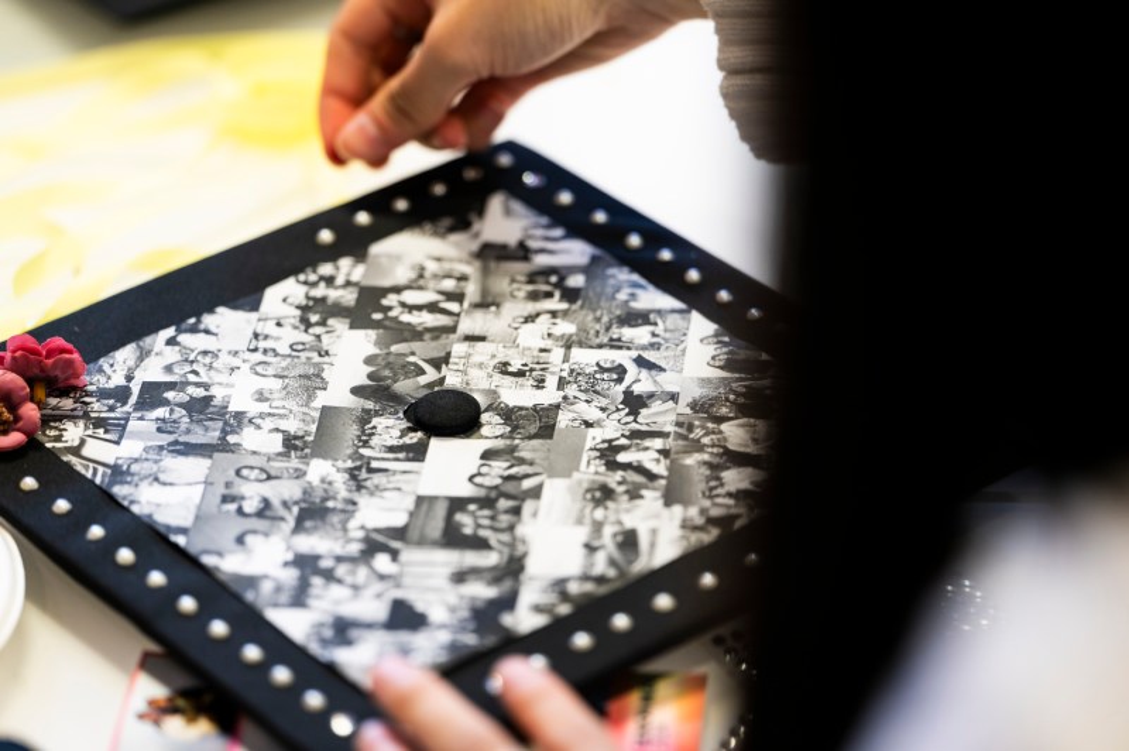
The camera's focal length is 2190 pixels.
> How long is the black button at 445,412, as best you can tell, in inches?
0.9 in.
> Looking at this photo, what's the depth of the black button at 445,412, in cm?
67.5 cm.
